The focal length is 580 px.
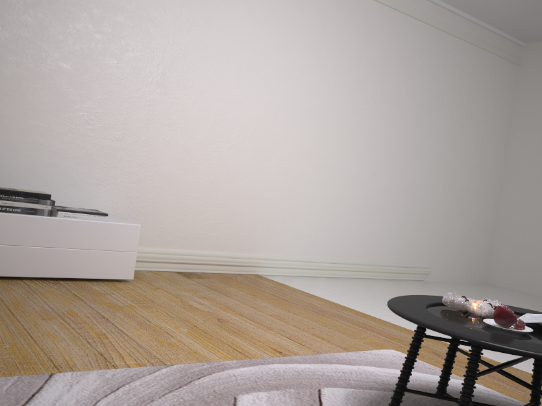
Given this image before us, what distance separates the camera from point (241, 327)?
3293mm

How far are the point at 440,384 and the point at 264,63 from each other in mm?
3542

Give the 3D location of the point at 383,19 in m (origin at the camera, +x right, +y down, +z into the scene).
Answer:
(1.18, -1.94, 6.00)

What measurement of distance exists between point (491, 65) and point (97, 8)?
16.1 ft

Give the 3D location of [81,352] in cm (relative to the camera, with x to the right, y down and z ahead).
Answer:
(-81, 64, 249)

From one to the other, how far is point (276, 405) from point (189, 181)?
3022 mm

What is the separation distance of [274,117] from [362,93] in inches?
44.9

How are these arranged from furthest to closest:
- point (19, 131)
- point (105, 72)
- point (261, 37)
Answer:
point (261, 37), point (105, 72), point (19, 131)

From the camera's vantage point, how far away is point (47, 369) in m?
2.24

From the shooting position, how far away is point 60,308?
319cm

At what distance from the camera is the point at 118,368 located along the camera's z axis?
2.36m

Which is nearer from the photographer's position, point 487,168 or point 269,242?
point 269,242

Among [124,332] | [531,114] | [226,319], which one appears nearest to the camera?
[124,332]

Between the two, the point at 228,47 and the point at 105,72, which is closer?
the point at 105,72

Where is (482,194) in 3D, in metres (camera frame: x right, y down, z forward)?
(2.72, -0.11, 7.27)

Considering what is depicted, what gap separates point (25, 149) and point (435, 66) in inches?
177

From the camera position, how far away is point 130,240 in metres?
4.13

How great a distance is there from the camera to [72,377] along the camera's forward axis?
7.10 feet

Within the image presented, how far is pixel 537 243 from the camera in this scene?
701 centimetres

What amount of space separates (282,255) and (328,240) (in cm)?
59

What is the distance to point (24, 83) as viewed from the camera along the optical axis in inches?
163

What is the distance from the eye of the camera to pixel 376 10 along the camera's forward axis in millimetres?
5934
